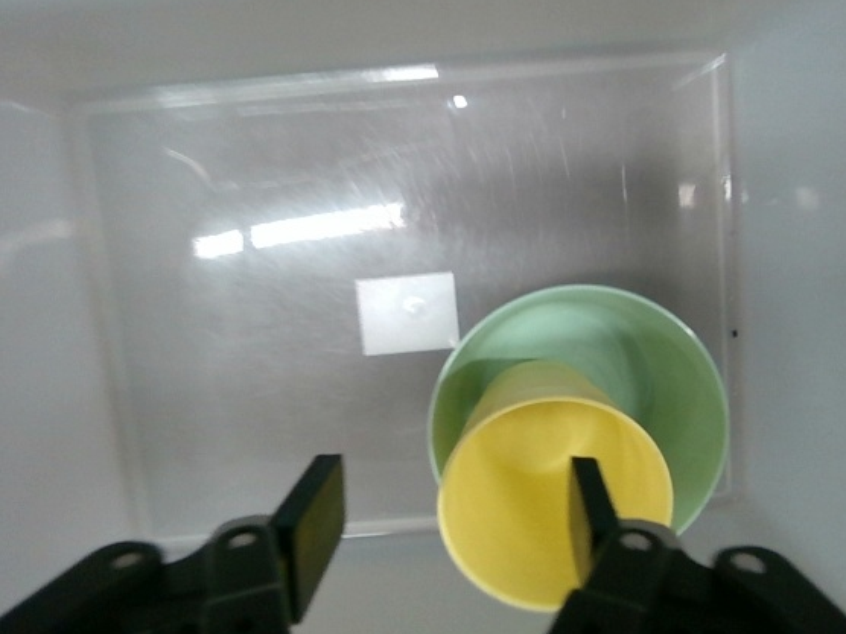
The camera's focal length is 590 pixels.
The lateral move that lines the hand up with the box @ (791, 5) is 12 cm right.
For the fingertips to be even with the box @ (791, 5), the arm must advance 6 cm.
